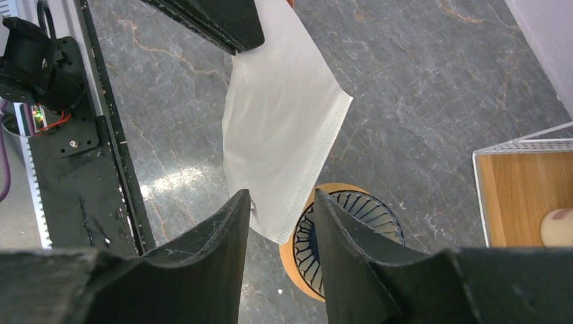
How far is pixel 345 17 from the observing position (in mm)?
507

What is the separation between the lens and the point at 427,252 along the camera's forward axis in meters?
0.44

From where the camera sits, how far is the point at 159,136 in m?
0.46

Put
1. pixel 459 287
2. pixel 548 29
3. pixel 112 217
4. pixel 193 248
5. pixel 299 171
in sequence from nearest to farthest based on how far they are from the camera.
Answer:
pixel 459 287
pixel 193 248
pixel 299 171
pixel 112 217
pixel 548 29

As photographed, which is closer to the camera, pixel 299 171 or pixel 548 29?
pixel 299 171

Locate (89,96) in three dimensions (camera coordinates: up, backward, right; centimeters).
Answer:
(10.5, -46.1, -31.3)

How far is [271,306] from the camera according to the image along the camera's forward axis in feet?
1.37

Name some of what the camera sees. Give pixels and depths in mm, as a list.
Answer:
- coffee filter [284, 128]: 153 mm
- dripper [367, 210]: 269 mm

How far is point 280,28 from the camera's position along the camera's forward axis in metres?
0.13

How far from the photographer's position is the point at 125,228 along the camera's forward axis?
1.414 ft

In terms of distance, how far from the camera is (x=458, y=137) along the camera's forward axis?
47.3cm

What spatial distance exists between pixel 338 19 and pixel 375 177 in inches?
11.06

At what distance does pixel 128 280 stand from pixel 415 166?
481 mm

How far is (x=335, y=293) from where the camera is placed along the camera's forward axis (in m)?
0.09

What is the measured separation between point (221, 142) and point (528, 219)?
0.49m

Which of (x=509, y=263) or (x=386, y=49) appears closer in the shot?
(x=509, y=263)

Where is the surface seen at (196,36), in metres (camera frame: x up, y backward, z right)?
(0.214, -0.492, -0.151)

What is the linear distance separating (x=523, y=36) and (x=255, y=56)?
606mm
